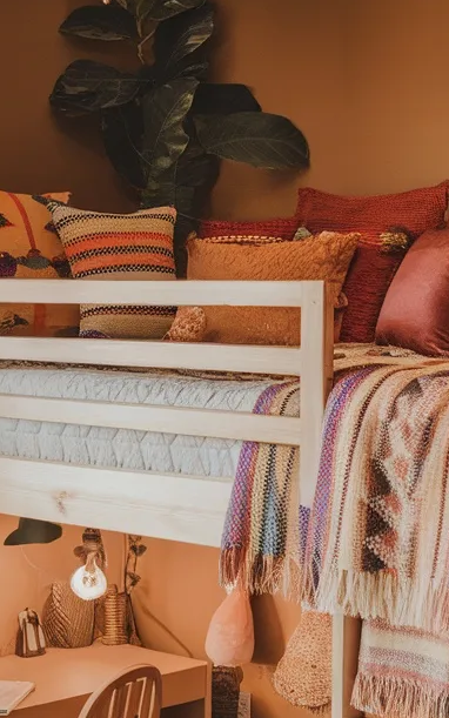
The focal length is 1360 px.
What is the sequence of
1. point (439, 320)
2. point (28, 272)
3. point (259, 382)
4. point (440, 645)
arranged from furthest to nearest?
1. point (28, 272)
2. point (439, 320)
3. point (259, 382)
4. point (440, 645)

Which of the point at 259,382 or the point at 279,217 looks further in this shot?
the point at 279,217

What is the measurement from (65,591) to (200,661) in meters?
0.54

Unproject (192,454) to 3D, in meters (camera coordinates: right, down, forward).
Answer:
(-0.06, 0.19, 2.72)

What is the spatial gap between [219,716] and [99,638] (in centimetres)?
48

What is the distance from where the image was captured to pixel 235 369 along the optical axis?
2.53 m

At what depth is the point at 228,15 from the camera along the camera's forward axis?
4.50m

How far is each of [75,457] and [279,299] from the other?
791 millimetres

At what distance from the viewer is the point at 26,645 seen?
14.3ft

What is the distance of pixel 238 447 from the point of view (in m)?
2.62

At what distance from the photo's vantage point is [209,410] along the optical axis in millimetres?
2643

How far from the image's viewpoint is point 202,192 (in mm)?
4623

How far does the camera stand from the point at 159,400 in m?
2.82

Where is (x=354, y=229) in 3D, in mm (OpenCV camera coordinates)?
(380, -378, 3959)

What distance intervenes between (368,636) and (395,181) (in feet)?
6.63

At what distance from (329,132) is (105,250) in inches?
37.3

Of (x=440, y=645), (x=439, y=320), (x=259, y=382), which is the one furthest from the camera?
(x=439, y=320)

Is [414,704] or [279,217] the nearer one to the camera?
[414,704]

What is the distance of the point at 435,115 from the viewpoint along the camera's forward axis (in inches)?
158

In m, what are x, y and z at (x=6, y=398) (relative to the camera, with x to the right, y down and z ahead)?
(-0.51, 0.09, 3.17)

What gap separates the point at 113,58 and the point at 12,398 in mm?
1881

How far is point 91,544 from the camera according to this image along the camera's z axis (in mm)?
4464

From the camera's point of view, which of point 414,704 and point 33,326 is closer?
point 414,704
